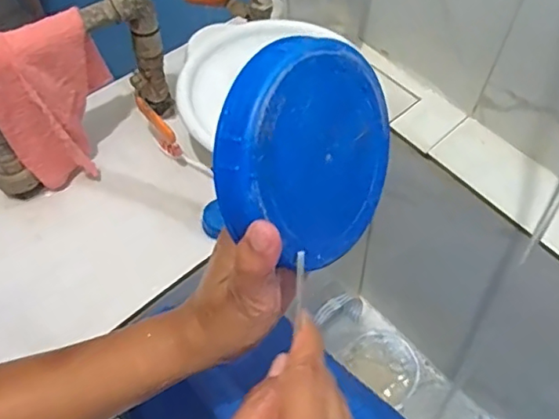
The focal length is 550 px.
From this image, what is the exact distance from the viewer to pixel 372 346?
0.917 m

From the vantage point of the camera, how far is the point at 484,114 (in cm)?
63.0

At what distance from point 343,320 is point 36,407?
653mm

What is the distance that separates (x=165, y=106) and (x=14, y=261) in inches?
9.01

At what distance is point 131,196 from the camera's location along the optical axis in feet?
1.908

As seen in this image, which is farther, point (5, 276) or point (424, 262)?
point (424, 262)

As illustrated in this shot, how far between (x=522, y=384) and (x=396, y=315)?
0.714 feet

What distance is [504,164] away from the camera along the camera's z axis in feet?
2.019

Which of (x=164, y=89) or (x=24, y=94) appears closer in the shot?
(x=24, y=94)

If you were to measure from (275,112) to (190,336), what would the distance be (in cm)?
13.1

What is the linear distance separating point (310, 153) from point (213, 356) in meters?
0.122

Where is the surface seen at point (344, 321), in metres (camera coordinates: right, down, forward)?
(0.109, 0.185, 0.917)

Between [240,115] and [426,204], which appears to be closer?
[240,115]

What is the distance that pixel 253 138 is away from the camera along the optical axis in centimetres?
24.4

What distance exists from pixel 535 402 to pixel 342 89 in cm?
74.6

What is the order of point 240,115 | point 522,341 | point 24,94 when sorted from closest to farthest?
point 240,115, point 24,94, point 522,341

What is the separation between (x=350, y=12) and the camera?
669 mm

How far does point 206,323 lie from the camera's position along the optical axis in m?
0.289

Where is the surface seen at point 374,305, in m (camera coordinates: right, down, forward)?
(0.163, 0.163, 0.945)

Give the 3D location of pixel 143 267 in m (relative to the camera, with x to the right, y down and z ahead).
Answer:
(-0.134, 0.057, 0.552)

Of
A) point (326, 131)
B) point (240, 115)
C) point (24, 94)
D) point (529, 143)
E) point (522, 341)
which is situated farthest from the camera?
point (522, 341)

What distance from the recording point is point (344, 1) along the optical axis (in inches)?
25.90

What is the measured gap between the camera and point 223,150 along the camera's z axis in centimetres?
24.9
